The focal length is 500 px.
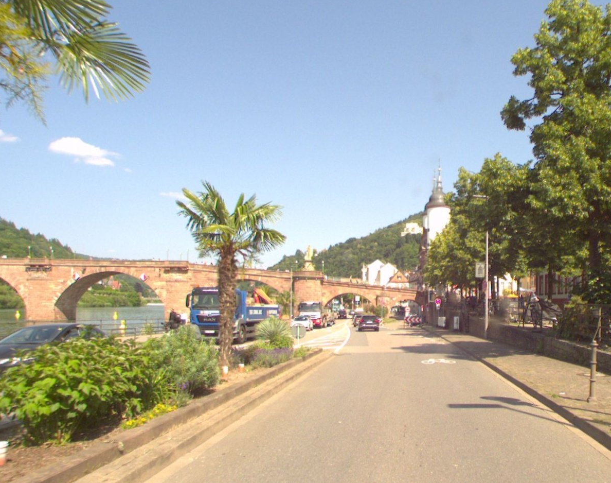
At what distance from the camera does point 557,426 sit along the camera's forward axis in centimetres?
559

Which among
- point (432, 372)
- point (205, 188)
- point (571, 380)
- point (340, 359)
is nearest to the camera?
point (571, 380)

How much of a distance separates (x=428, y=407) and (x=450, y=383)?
256 cm

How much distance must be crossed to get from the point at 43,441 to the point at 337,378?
22.5 feet

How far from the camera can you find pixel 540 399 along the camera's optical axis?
743cm

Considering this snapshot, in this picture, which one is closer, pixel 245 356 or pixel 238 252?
pixel 238 252

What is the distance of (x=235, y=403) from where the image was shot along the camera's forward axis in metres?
7.68

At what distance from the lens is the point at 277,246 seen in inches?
440

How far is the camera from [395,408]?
7.30m

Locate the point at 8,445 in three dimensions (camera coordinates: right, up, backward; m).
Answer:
(-2.86, -2.01, -5.37)

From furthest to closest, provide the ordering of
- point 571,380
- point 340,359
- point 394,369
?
point 340,359, point 394,369, point 571,380

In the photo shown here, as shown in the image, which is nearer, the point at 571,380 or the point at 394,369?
the point at 571,380

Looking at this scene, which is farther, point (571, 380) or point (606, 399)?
point (571, 380)

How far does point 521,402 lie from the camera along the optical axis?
7.18 m

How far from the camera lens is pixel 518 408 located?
6832 mm

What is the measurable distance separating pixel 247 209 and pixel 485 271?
16629 millimetres

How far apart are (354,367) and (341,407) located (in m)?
5.69

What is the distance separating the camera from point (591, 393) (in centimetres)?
644

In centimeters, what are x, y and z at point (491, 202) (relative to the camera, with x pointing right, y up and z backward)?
(551, 117, -1422)

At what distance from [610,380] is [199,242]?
343 inches

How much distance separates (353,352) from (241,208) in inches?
390

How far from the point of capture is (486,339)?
23422 mm

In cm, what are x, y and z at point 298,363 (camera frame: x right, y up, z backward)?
(-14, -317, -1309)
